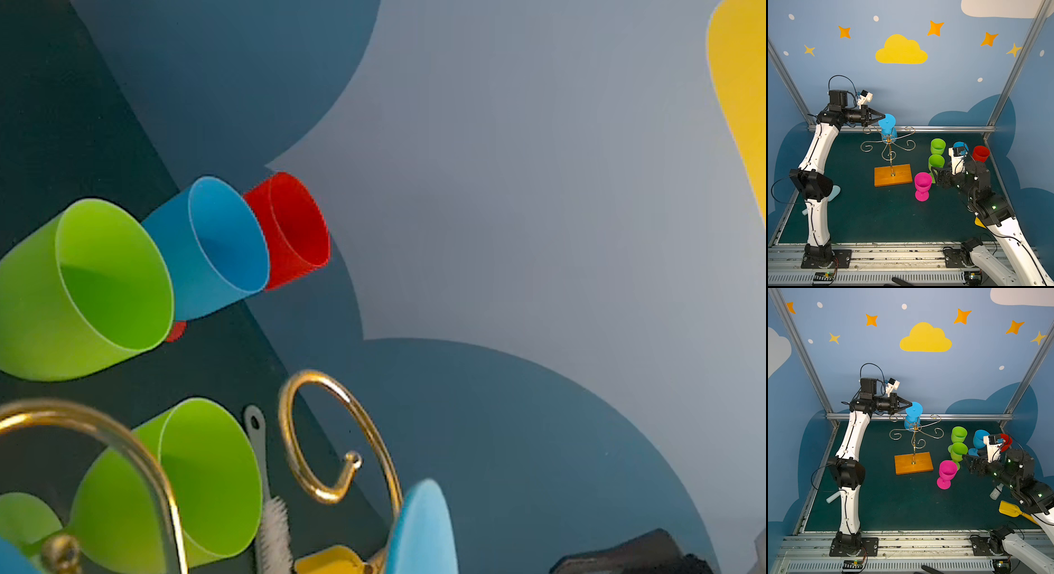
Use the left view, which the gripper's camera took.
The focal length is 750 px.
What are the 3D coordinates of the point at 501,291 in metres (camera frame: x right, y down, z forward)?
(0.123, 0.006, 0.799)

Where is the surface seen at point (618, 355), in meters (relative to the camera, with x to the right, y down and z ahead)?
(0.245, 0.068, 0.797)

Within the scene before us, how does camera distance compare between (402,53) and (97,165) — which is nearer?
(97,165)

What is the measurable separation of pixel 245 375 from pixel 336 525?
186 mm

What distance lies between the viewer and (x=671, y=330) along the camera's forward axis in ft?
2.54

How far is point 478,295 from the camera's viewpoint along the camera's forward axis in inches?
31.74

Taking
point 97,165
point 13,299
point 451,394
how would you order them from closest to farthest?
point 13,299
point 97,165
point 451,394

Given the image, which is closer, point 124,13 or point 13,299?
point 13,299

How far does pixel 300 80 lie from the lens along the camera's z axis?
0.76 m

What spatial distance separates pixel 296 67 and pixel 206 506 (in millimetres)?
455

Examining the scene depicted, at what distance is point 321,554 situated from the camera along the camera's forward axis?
74.6cm

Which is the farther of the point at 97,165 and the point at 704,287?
the point at 704,287

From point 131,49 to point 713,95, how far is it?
0.58 metres

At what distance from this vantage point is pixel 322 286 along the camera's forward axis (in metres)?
0.84

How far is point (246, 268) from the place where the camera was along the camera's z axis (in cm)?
54.4

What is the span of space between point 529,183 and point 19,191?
460mm

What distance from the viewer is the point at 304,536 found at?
29.69 inches

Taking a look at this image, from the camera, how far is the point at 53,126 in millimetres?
629

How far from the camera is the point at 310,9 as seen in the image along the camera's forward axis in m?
0.73

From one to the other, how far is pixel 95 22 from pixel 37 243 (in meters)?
0.48

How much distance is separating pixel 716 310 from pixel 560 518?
0.962 feet

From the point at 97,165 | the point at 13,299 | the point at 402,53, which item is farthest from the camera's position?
the point at 402,53

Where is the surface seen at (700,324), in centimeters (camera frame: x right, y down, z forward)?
(31.8, 3.7, 76.6)
